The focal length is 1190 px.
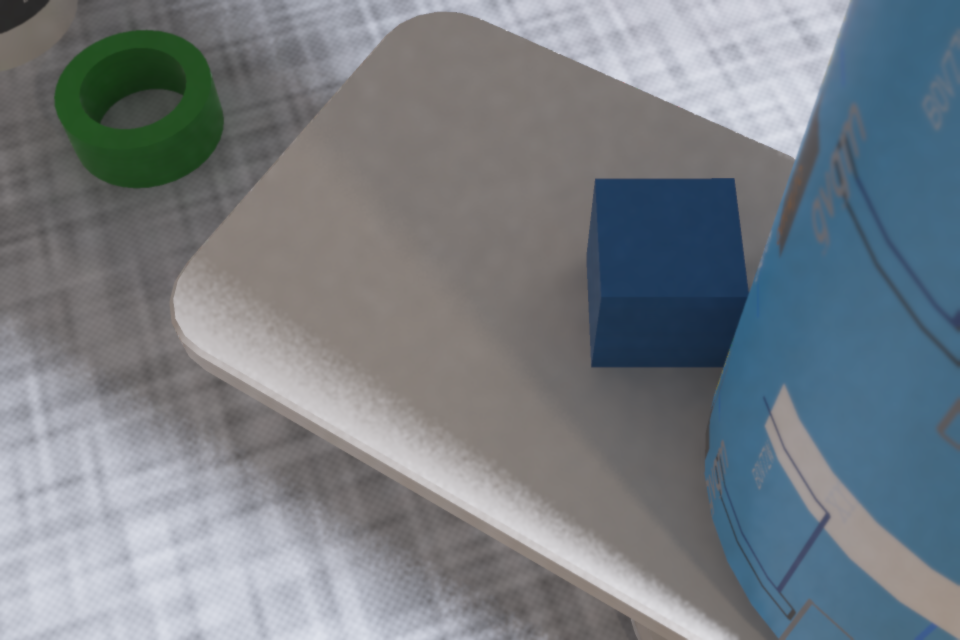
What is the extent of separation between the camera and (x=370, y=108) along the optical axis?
0.829ft

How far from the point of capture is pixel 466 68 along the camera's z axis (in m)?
0.26

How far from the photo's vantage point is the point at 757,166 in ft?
0.80

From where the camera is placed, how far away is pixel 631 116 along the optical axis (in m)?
0.25

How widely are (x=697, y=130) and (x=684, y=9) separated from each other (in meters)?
0.16

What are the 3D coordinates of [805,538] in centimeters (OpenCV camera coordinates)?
(4.4, 3.0, 16.1)

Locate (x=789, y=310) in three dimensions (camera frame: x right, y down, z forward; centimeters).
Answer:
(3.8, -0.1, 14.5)

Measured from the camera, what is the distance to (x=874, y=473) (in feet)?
0.45

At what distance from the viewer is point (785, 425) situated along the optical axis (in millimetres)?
154

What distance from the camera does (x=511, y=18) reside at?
15.54 inches

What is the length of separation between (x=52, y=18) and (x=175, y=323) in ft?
0.67

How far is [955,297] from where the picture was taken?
0.11 metres

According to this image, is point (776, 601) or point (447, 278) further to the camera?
point (447, 278)

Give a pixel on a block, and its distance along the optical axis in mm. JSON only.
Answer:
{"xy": [664, 272], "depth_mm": 201}

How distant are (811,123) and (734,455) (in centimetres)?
5.9

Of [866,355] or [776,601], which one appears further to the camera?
[776,601]

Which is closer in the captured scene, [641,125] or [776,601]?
[776,601]
